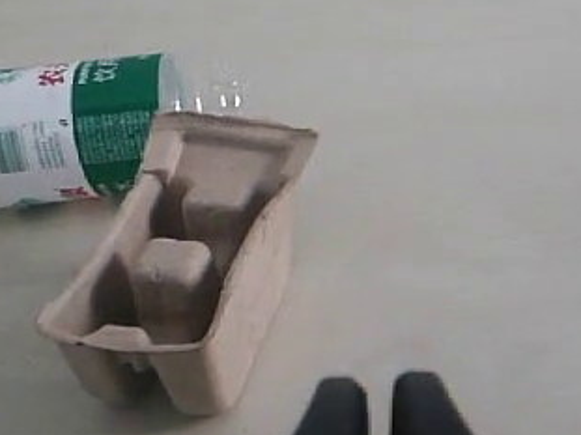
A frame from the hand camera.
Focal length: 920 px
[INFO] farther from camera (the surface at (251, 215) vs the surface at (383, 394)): the surface at (251, 215)
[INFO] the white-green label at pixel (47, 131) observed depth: 41.2 cm
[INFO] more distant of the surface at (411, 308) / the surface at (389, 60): the surface at (389, 60)
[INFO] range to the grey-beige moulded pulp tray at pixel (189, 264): 33.2 cm
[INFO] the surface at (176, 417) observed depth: 34.3 cm
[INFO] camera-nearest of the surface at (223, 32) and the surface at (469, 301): the surface at (469, 301)
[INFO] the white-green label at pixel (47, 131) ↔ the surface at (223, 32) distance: 18.2 cm
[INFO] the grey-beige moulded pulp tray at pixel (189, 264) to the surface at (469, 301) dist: 11.2 cm
